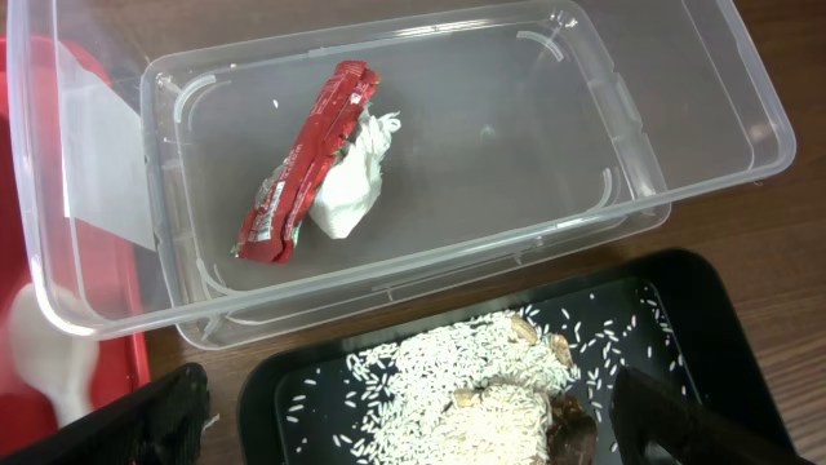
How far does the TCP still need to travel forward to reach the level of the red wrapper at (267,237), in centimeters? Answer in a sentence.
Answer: The fingertips would come level with the red wrapper at (267,237) after a forward move of 11.5 centimeters.
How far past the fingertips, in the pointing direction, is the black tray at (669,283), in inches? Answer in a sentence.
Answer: The fingertips would come level with the black tray at (669,283) after a forward move of 6.0 inches.
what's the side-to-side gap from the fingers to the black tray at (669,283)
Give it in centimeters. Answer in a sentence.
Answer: To line the gripper up with the black tray at (669,283), it needs to move 16.2 centimeters to the right.
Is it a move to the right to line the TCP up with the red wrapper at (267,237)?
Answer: No
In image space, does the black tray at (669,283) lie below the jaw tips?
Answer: No.
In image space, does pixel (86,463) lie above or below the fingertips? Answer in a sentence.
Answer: Pixel (86,463) appears below the fingertips in the frame.
